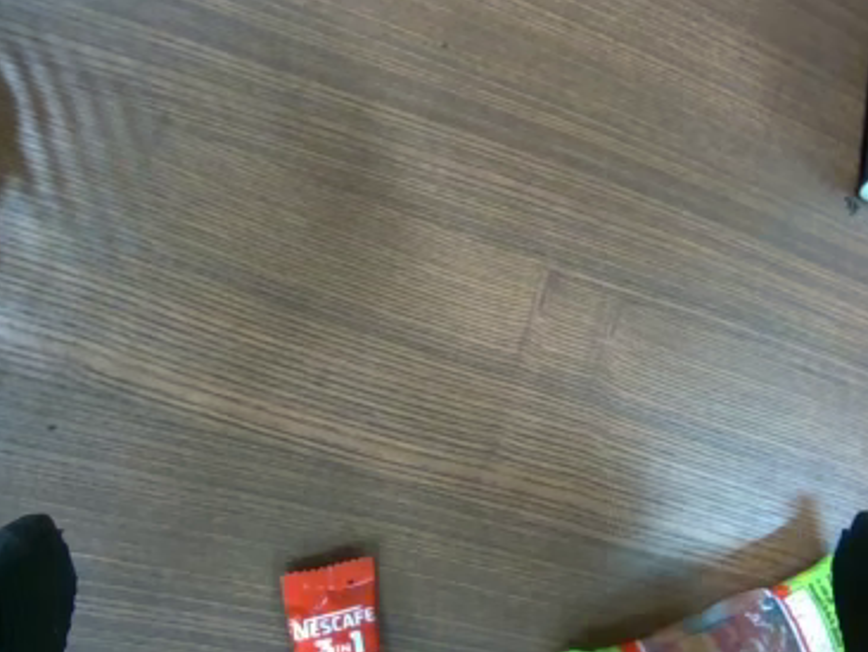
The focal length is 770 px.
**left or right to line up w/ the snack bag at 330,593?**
Left

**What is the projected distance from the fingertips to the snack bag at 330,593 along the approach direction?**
13.4 centimeters

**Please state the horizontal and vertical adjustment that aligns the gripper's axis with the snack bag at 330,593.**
4.7 centimeters to the left; 15.6 centimeters down

